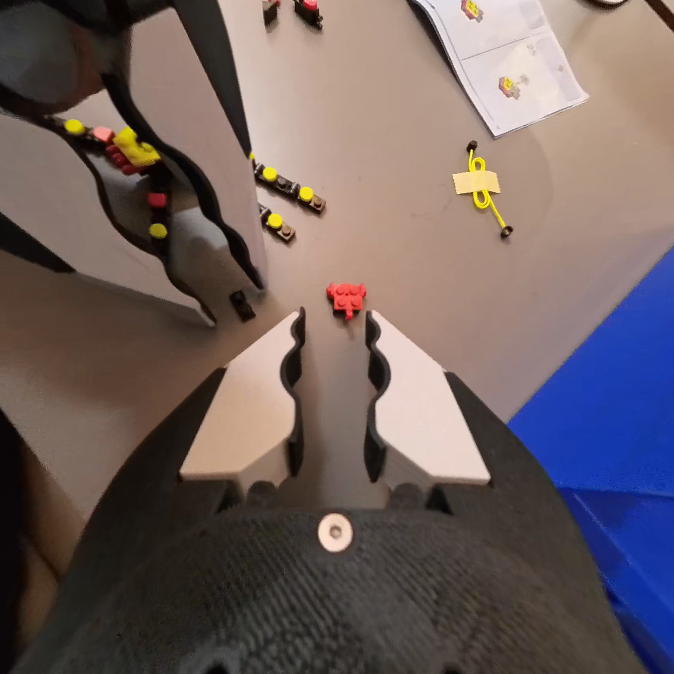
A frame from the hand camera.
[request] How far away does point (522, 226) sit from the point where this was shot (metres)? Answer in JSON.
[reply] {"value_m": 0.200}
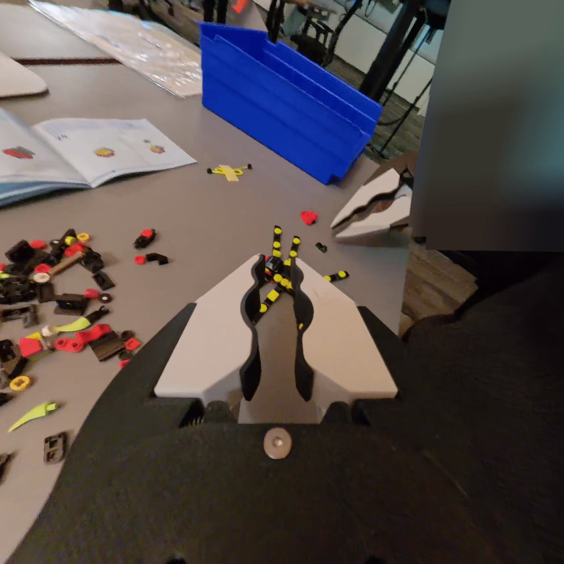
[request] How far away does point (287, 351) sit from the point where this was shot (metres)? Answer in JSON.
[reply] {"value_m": 0.214}
